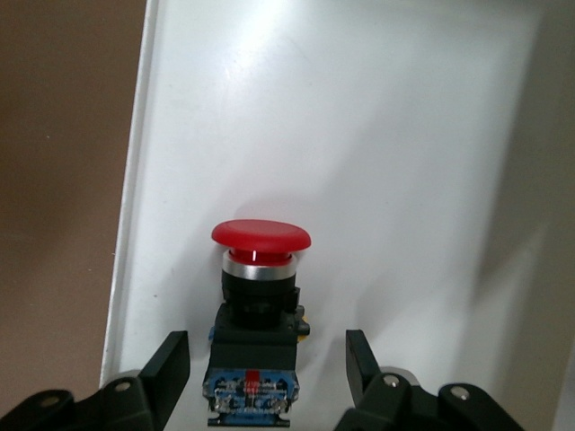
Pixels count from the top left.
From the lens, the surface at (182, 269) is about 6.3 in away.
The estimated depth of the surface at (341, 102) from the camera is 6.1 in.
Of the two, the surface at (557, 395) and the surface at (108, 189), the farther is the surface at (108, 189).
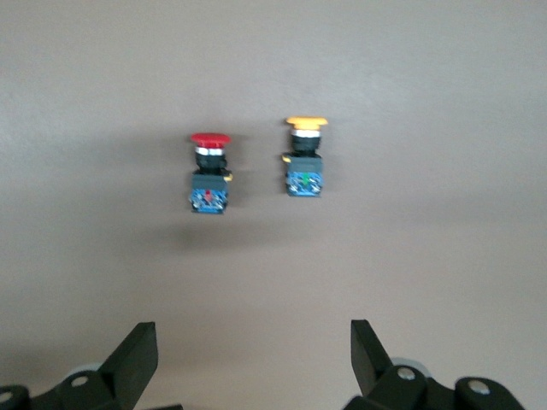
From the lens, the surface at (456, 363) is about 16.5 in away.
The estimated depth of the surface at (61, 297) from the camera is 14.8 in.
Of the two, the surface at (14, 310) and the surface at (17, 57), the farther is the surface at (14, 310).
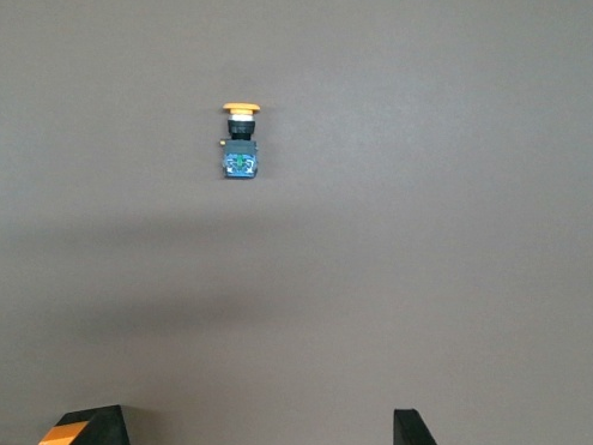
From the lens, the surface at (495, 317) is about 21.8 in away.
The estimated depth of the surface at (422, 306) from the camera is 21.6 in.
